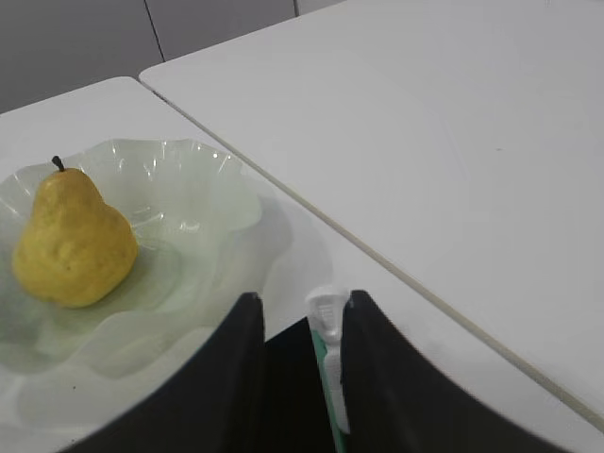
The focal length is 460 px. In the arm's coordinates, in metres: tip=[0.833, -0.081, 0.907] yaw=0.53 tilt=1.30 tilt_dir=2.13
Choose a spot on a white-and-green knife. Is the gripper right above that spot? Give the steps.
White-and-green knife: pixel (327, 341)
Where the gripper would land: (312, 411)
Offset right in the image ≈ 0.007 m
Offset up in the image ≈ 0.013 m
Image right, in the arm's axes = (cos(yaw), sin(yaw)) = (cos(0.53), sin(0.53)) = (0.863, 0.506)
Image up, in the arm's axes = (-sin(yaw), cos(yaw)) = (-0.506, 0.863)
Move = offset right * image right + offset up * image up = 0.007 * (0.863, 0.506) + 0.013 * (-0.506, 0.863) = (-0.001, 0.015) m
Goal = tip + move = (0.833, -0.081) + (-0.001, 0.015) = (0.832, -0.066) m
Length of the move = sqrt((-0.001)^2 + 0.015^2) = 0.015 m
Lined up (within 0.02 m)? 0.015 < 0.02, so yes
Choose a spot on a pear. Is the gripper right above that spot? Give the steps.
Pear: pixel (75, 247)
Where the gripper would land: (312, 411)
Offset right in the image ≈ -0.145 m
Offset up in the image ≈ 0.131 m
Image right, in the arm's axes = (cos(yaw), sin(yaw)) = (cos(0.53), sin(0.53)) = (0.863, 0.506)
Image up, in the arm's axes = (-sin(yaw), cos(yaw)) = (-0.506, 0.863)
Move = offset right * image right + offset up * image up = -0.145 * (0.863, 0.506) + 0.131 * (-0.506, 0.863) = (-0.191, 0.040) m
Goal = tip + move = (0.833, -0.081) + (-0.191, 0.040) = (0.642, -0.041) m
Length of the move = sqrt((-0.191)^2 + 0.040^2) = 0.195 m
Lined up (within 0.02 m)? 0.195 >= 0.02, so no
